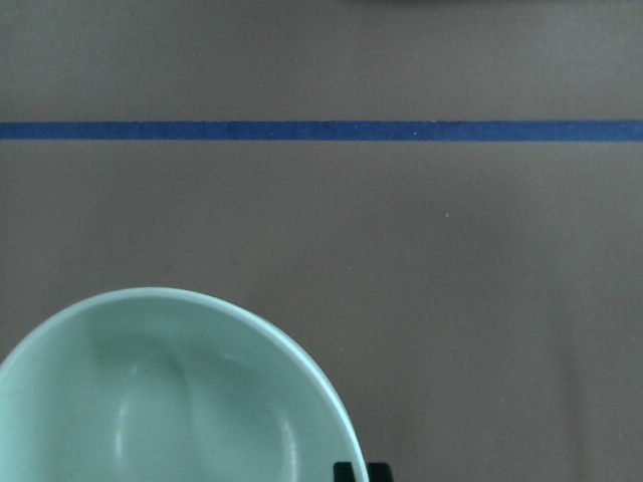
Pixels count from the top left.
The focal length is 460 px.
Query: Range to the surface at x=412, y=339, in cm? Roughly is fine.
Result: 21 centimeters
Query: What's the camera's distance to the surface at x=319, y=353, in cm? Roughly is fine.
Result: 22 centimeters
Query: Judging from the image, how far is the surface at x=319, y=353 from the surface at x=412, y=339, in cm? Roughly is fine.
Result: 4 centimeters
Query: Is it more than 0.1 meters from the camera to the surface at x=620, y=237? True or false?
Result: True
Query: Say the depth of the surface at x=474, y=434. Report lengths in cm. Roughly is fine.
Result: 20 centimeters
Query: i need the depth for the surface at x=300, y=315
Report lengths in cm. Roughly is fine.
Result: 22 centimeters
